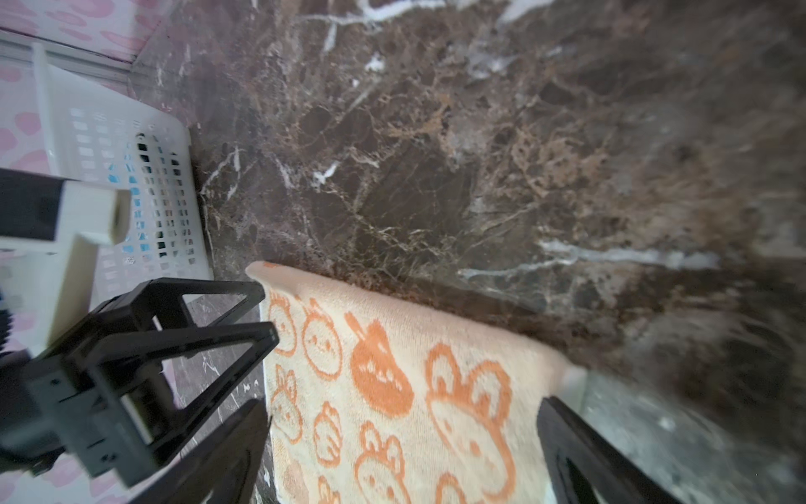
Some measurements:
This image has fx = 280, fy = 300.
Estimate how far from the lens the towel near 407,392 is. Use a full sentence. -> The estimated depth of the towel near 407,392 from the camera is 6.3 inches.
Right or left: which way to slide the gripper toward the orange bunny near 468,406? Use a full sentence. -> With the gripper as reference, the orange bunny near 468,406 sits to the right.
Estimate the camera's range to the orange bunny near 468,406. Use a full sentence. -> The camera is separated from the orange bunny near 468,406 by 5.3 inches.
